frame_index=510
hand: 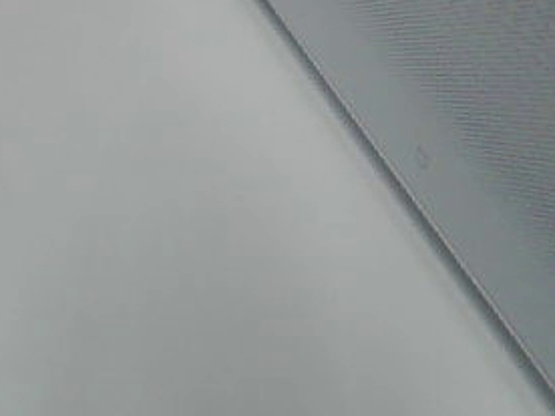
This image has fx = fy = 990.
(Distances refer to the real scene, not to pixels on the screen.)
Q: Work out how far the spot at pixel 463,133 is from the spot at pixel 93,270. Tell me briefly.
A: Somewhere around 15.8 cm.
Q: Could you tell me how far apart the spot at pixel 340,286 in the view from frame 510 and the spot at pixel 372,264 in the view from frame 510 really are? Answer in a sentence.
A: They're about 1.8 cm apart.
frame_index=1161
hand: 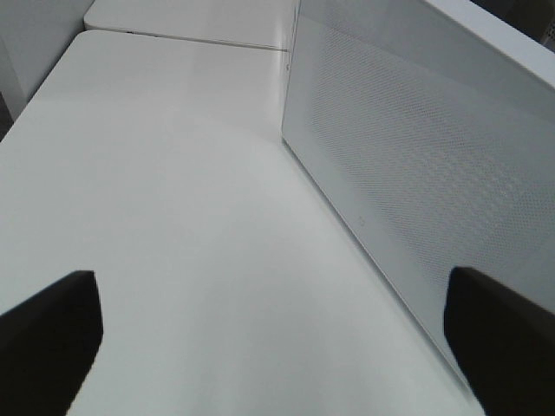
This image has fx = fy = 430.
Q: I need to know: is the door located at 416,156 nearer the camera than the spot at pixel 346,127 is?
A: Yes.
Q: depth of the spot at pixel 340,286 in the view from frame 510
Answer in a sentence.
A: The camera is 41.5 cm from the spot at pixel 340,286 in the view from frame 510.
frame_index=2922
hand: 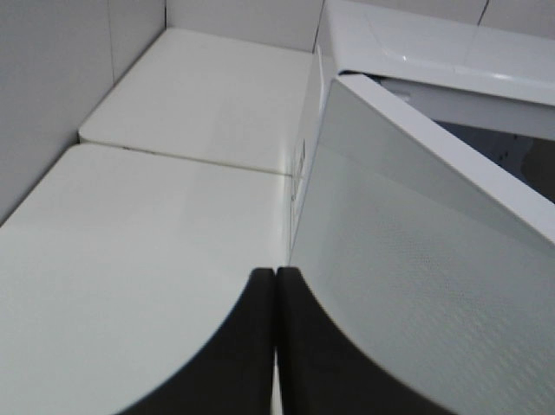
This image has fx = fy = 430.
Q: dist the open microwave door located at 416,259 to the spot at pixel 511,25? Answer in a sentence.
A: The distance is about 93.6 cm.
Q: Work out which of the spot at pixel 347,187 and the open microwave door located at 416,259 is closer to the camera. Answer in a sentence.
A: It's the open microwave door located at 416,259.
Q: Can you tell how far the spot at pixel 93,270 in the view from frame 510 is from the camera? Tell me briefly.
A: Looks like 40.4 cm.
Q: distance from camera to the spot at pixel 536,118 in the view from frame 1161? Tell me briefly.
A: Depth: 23.3 cm.
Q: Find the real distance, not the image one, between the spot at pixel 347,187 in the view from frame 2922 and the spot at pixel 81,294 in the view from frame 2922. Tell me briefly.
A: approx 28.6 cm
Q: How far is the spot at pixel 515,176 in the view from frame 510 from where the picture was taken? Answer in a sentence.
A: Its depth is about 37.5 cm.
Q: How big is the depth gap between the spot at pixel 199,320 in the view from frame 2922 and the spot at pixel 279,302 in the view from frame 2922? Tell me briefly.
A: 31.9 cm, approximately.
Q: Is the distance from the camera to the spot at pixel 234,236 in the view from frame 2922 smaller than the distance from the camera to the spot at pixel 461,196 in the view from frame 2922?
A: No.
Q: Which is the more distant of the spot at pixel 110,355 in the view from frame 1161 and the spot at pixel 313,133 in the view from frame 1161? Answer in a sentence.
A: That's the spot at pixel 313,133 in the view from frame 1161.
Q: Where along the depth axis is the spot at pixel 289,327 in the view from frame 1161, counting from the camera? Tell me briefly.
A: 36.9 cm or so.
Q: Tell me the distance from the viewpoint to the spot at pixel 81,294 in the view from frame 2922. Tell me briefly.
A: 42.5 cm or so.
